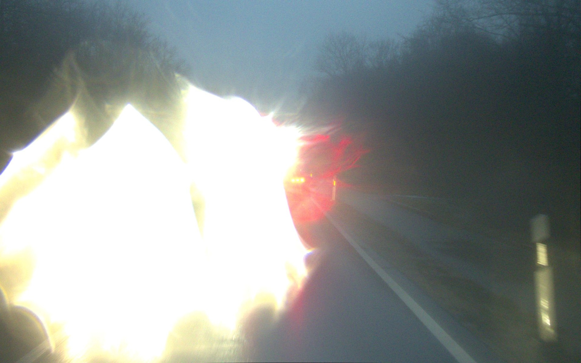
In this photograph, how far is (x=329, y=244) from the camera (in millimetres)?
23761

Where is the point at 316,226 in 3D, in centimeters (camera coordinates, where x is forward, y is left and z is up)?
(2375, -63, -111)

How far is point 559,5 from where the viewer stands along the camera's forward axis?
112ft

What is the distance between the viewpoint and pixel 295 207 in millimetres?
23763

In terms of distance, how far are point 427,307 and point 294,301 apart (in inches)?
496

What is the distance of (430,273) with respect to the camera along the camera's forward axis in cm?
1549

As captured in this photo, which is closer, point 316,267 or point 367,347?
point 367,347

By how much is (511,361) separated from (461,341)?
1.66 ft

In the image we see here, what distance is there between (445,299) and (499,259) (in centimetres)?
341

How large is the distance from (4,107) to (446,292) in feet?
123

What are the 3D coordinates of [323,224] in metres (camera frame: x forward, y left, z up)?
(23.73, -0.80, -1.05)

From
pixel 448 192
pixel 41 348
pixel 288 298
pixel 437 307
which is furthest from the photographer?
pixel 448 192

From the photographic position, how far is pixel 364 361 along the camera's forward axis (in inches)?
318

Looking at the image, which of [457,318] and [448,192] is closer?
[457,318]

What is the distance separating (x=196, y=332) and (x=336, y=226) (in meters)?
14.4

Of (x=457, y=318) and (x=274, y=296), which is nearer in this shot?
(x=457, y=318)

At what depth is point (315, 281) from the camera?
77.6ft

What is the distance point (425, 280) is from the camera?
14.0m

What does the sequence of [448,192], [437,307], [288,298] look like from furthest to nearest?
[448,192]
[288,298]
[437,307]

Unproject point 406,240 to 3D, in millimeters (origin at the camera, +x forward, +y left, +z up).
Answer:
(22059, -2519, -1329)

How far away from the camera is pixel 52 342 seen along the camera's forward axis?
338 inches

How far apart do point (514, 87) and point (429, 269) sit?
107 feet

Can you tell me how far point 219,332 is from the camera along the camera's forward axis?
9.32 meters
